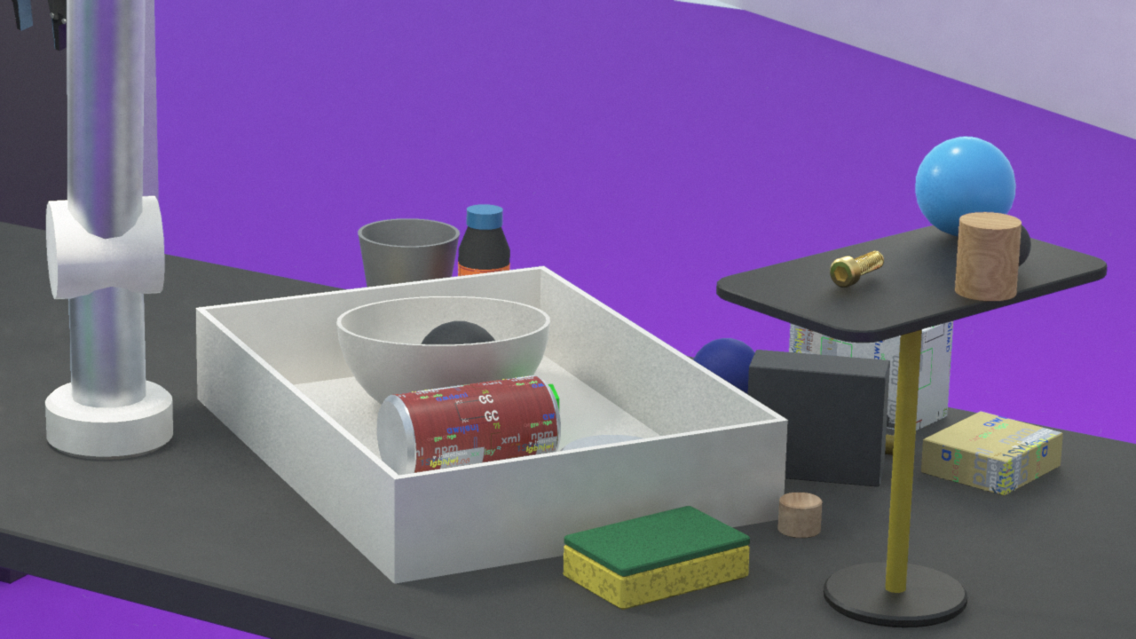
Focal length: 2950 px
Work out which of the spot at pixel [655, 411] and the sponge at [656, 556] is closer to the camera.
sponge at [656, 556]
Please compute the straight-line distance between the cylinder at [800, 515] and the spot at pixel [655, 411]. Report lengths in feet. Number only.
0.7
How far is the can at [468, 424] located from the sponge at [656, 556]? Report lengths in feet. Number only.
0.8
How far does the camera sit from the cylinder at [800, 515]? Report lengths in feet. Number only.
6.8
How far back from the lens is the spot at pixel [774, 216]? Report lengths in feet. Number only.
17.9
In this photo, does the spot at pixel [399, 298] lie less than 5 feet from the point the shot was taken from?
Nope
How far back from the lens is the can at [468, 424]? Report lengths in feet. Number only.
7.0
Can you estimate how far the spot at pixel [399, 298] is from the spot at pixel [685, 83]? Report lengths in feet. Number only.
13.6
